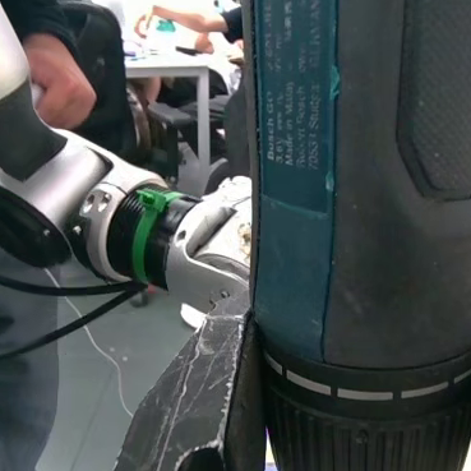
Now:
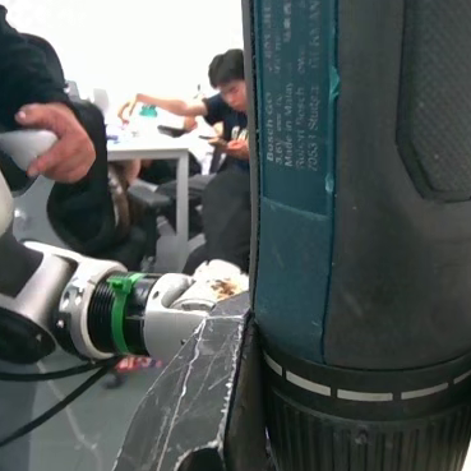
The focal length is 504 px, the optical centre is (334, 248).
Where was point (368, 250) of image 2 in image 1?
moved
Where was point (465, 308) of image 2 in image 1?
on the gripper
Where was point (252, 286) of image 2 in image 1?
on the gripper
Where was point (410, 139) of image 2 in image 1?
on the gripper
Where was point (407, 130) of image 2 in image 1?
on the gripper
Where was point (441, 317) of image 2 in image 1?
on the gripper
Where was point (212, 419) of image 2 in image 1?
on the gripper
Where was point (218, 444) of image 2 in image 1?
on the gripper
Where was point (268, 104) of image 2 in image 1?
on the gripper
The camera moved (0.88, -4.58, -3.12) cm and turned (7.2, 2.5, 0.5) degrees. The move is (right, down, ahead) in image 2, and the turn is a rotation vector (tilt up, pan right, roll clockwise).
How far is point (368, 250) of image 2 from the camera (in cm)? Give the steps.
In image 1: it moved, so can't triangulate
Depth by eye ≈ 6.4 cm
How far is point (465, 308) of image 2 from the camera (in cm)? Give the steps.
In image 1: it moves with the camera, so can't triangulate
Depth by eye ≈ 7.1 cm
